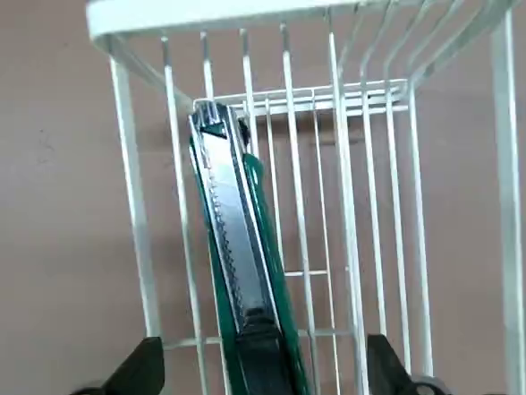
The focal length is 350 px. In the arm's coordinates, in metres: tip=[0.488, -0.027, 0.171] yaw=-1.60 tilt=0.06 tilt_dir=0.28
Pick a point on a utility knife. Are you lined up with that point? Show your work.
Utility knife: at (237, 287)
Going straight down, the gripper lands at: (268, 337)
Error right in the image ≈ -0.015 m
Error up in the image ≈ 0.023 m
Image right, in the arm's axes = (cos(yaw), sin(yaw)) = (cos(-1.60), sin(-1.60)) = (-0.029, -1.000)
Image up, in the arm's axes = (-sin(yaw), cos(yaw)) = (1.000, -0.029)
Move = error right × image right + error up × image up = -0.015 × (-0.029, -1.000) + 0.023 × (1.000, -0.029) = (0.023, 0.014) m
Target = tip + move = (0.488, -0.027) + (0.023, 0.014) = (0.511, -0.013) m
Length of the move = √(0.023² + 0.014²) = 0.027 m
Lined up (within 0.02 m)? 0.027 ≥ 0.02, so no
